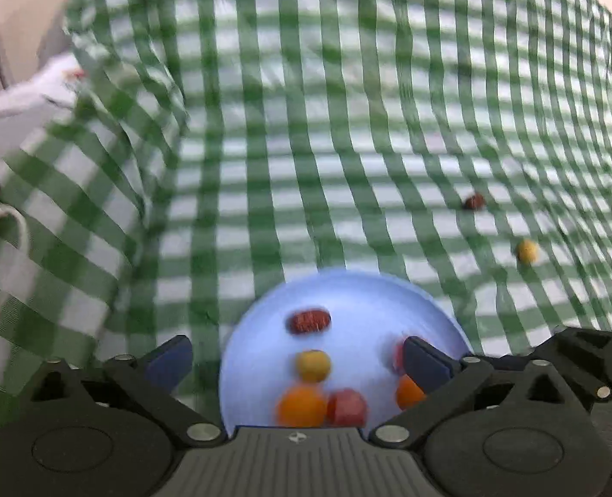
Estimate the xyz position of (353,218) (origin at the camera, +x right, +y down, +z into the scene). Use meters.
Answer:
(0.052, -0.033, 0.348)

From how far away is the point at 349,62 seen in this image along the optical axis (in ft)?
1.381

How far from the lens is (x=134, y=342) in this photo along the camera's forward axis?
0.231 meters

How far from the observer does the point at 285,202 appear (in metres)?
0.355

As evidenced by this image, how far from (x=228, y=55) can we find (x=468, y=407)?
1.556 feet

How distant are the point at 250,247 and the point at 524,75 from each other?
1.962ft

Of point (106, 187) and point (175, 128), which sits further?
point (175, 128)

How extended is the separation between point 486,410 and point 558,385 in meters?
0.030

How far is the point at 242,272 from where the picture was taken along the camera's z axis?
0.288m

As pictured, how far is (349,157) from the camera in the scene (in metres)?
0.421

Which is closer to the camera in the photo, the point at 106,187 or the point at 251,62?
the point at 106,187

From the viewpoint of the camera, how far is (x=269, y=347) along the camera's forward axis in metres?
0.238

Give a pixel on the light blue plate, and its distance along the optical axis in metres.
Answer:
(352, 292), 0.273 metres

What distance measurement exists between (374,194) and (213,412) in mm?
293

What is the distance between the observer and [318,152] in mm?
423

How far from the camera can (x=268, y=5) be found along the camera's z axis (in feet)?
1.194

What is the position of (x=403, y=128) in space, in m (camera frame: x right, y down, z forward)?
(0.151, -0.185, 0.455)

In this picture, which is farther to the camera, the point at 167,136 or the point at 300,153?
the point at 300,153

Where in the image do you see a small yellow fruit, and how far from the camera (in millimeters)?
[313, 366], 222 millimeters

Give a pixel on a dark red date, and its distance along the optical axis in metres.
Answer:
[308,321], 0.245 metres
